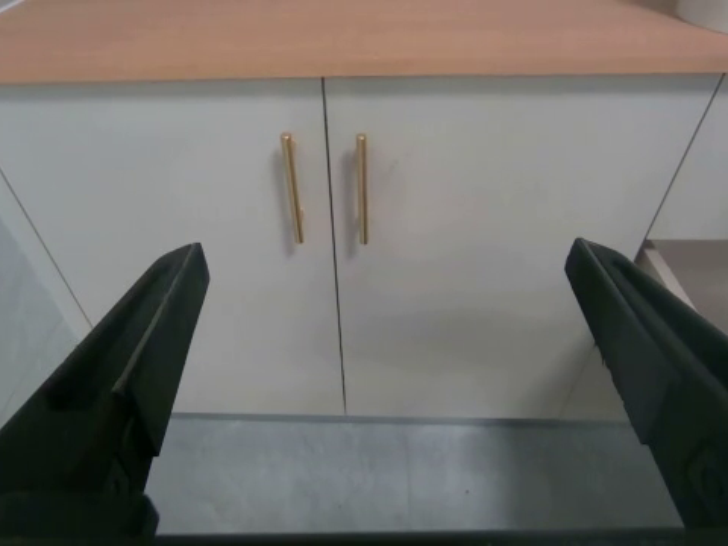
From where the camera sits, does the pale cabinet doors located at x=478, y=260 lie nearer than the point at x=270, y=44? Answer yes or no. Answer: no
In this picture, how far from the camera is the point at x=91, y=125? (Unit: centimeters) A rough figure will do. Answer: about 54 cm
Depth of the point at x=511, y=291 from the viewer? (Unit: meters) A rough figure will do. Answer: about 0.73 m
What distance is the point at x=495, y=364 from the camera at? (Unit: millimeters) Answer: about 849 mm
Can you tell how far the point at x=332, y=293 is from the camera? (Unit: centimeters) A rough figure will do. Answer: about 73 cm
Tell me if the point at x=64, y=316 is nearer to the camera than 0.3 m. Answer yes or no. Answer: no
